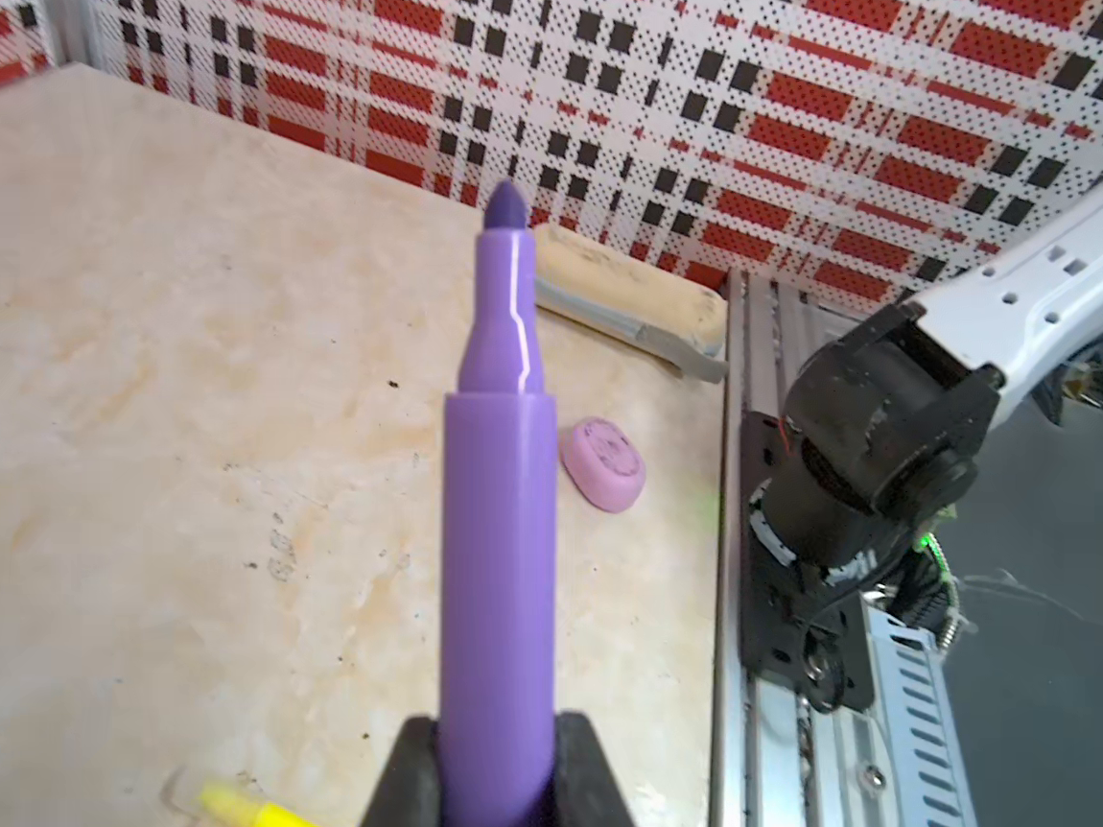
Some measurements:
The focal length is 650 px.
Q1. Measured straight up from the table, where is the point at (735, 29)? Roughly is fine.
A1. roughly 0.19 m

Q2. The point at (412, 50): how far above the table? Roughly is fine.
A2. roughly 0.09 m

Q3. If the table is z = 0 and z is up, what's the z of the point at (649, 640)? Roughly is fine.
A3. roughly 0.00 m

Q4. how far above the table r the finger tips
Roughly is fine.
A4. roughly 0.21 m

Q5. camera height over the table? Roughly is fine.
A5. roughly 0.31 m

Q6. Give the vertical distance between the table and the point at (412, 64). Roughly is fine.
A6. roughly 0.08 m

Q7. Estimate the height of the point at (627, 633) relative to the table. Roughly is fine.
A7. roughly 0.00 m

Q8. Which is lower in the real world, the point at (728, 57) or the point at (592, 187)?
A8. the point at (592, 187)

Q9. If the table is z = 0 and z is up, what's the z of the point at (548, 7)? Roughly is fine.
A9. roughly 0.16 m

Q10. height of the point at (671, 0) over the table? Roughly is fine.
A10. roughly 0.19 m

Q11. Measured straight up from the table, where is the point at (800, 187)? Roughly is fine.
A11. roughly 0.09 m

